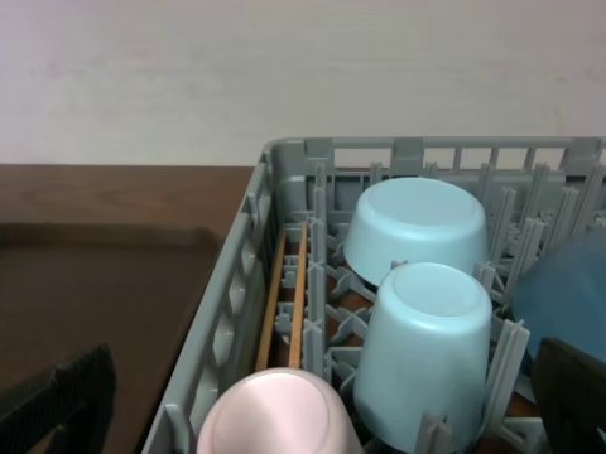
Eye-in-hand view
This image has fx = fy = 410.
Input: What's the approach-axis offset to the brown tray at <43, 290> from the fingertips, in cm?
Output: 23.7 centimetres
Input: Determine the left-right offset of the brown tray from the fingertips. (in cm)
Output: left: 25.7 centimetres
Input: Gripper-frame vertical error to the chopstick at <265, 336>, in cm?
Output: down: 12.9 centimetres
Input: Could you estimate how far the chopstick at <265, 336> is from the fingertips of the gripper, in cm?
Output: 21.7 centimetres
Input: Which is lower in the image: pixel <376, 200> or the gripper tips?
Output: the gripper tips
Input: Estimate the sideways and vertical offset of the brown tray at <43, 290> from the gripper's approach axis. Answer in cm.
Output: left: 25.7 centimetres and down: 13.7 centimetres
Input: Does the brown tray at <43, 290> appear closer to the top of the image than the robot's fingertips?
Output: yes
